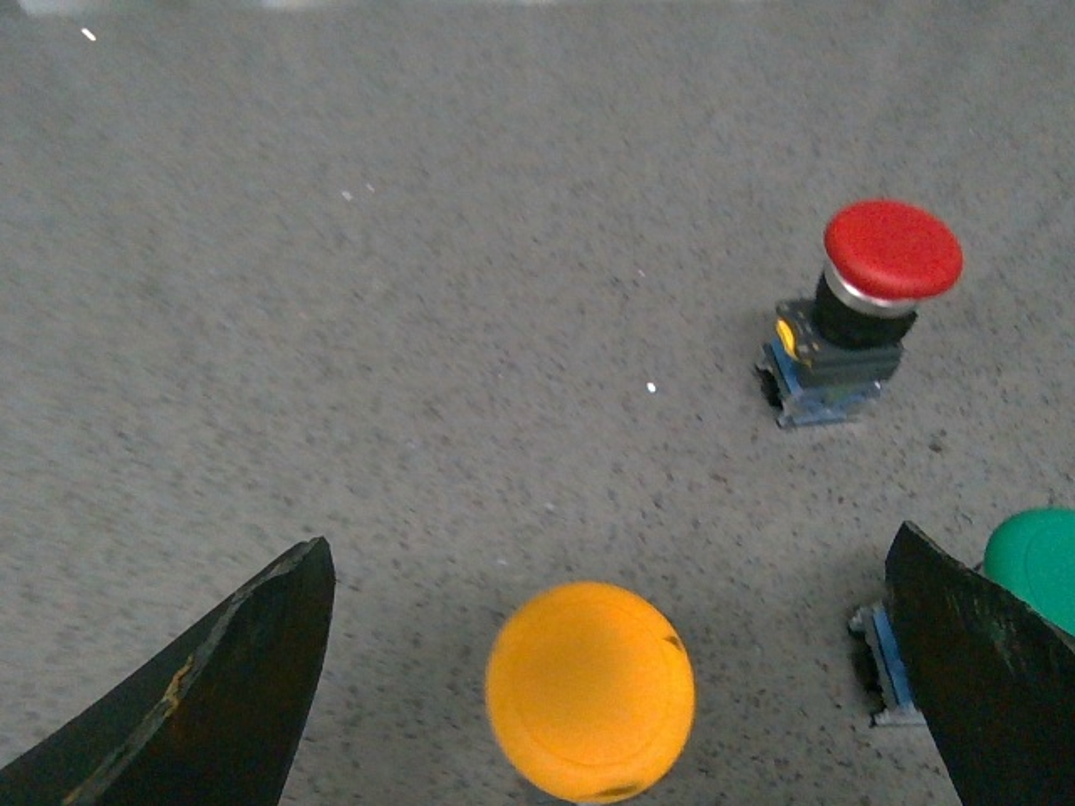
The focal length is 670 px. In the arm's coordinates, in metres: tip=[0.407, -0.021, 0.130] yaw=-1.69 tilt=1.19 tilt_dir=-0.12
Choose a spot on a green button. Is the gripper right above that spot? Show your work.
Green button: pixel (1032, 546)
Where the gripper would land: (579, 629)
Gap right in the image ≈ 0.096 m
Gap up in the image ≈ 0.020 m
Image right, in the arm's axes = (cos(yaw), sin(yaw)) = (cos(-1.69), sin(-1.69)) = (-0.119, -0.993)
Image up, in the arm's axes = (-sin(yaw), cos(yaw)) = (0.993, -0.119)
Move = gap right · image right + gap up · image up = 0.096 · (-0.119, -0.993) + 0.020 · (0.993, -0.119) = (0.008, -0.098) m
New position = tip + move = (0.407, -0.021) + (0.008, -0.098) = (0.415, -0.119) m
Length of the move = √(0.008² + (-0.098)²) = 0.098 m
Lined up (within 0.02 m)? 0.098 ≥ 0.02, so no
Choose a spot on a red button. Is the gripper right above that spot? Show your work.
Red button: pixel (891, 247)
Where the gripper would land: (579, 629)
Gap right in the image ≈ 0.093 m
Gap up in the image ≈ 0.112 m
Image right, in the arm's axes = (cos(yaw), sin(yaw)) = (cos(-1.69), sin(-1.69)) = (-0.119, -0.993)
Image up, in the arm's axes = (-sin(yaw), cos(yaw)) = (0.993, -0.119)
Move = gap right · image right + gap up · image up = 0.093 · (-0.119, -0.993) + 0.112 · (0.993, -0.119) = (0.100, -0.106) m
New position = tip + move = (0.407, -0.021) + (0.100, -0.106) = (0.507, -0.127) m
Length of the move = √(0.100² + (-0.106)²) = 0.146 m
Lined up (within 0.02 m)? 0.146 ≥ 0.02, so no
